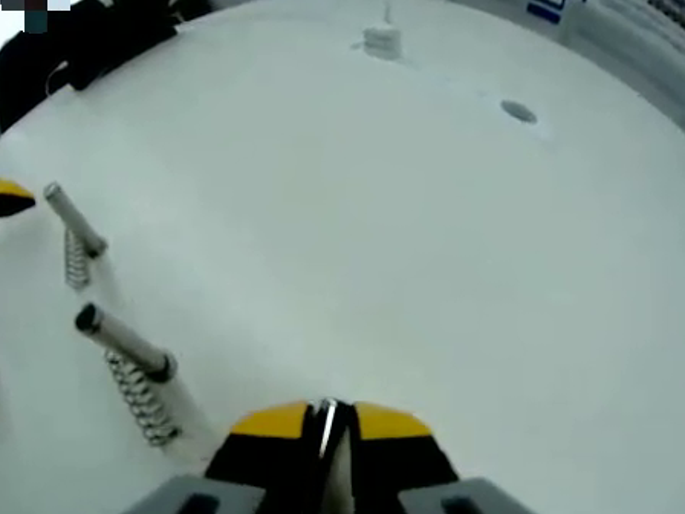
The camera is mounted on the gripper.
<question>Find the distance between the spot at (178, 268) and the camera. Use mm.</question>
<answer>Its depth is about 159 mm.</answer>
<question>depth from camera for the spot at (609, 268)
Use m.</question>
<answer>Roughly 0.161 m from the viewpoint.</answer>
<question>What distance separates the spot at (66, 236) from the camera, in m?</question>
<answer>The camera is 0.160 m from the spot at (66, 236).</answer>
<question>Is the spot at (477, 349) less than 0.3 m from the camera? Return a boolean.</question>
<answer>True</answer>
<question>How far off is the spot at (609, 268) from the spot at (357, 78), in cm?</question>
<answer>About 27.5 cm apart.</answer>
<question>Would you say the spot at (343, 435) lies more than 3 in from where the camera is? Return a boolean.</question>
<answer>True</answer>
